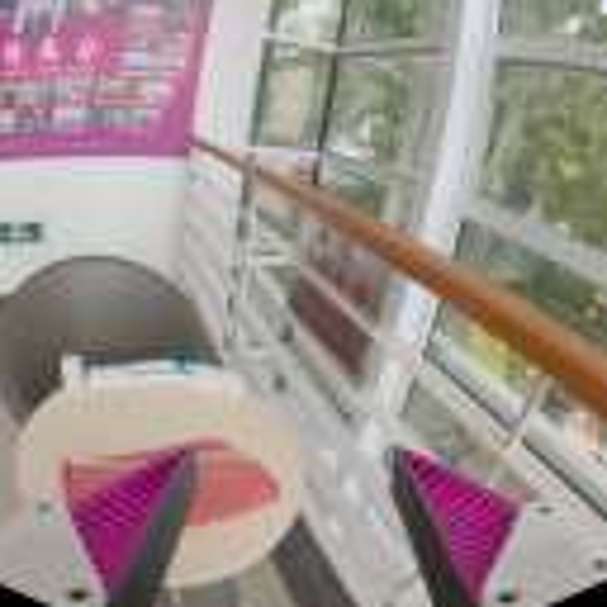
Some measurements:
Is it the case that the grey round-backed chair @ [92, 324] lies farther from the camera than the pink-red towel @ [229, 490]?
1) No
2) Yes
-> 2) Yes
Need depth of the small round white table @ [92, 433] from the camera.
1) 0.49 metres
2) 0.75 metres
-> 2) 0.75 metres
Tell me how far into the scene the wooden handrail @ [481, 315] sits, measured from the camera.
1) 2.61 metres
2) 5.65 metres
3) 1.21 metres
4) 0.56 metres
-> 4) 0.56 metres
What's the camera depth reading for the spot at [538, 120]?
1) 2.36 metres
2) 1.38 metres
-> 2) 1.38 metres
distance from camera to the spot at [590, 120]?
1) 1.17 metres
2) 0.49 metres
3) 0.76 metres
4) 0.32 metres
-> 1) 1.17 metres
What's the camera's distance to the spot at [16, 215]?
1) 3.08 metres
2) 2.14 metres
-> 2) 2.14 metres
